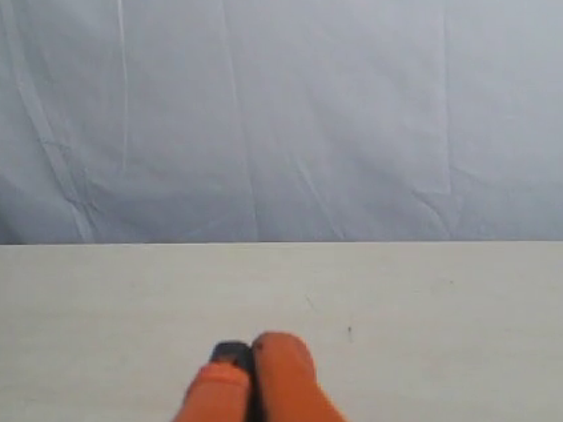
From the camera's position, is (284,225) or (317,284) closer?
(317,284)

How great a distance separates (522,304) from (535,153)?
264 millimetres

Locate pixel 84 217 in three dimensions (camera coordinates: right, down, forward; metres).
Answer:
(-0.286, 0.010, 0.939)

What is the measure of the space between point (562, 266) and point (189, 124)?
0.47m

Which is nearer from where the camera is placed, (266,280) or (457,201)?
(266,280)

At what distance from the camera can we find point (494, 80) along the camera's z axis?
73.7cm

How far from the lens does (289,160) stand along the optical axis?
32.64 inches

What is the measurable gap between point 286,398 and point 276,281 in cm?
54.9

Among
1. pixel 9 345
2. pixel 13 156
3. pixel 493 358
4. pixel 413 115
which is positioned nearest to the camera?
pixel 493 358

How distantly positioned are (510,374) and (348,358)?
0.11 meters

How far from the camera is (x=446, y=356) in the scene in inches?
19.52

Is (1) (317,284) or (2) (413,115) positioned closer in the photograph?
(1) (317,284)

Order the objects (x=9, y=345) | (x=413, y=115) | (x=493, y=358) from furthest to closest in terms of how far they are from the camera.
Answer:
(x=413, y=115), (x=9, y=345), (x=493, y=358)

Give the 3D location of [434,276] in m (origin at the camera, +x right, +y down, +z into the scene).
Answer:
(0.141, 0.060, 0.616)

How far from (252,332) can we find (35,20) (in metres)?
0.53

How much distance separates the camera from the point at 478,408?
1.438 feet

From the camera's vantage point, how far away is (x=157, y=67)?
820 mm

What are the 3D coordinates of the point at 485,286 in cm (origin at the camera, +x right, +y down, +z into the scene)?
(17.8, 6.7, 58.7)

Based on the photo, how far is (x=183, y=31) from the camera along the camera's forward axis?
79.2cm

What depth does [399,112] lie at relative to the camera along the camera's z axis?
77.3cm

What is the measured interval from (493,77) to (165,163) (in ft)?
1.37

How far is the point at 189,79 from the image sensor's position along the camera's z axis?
817 millimetres

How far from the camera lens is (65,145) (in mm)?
896
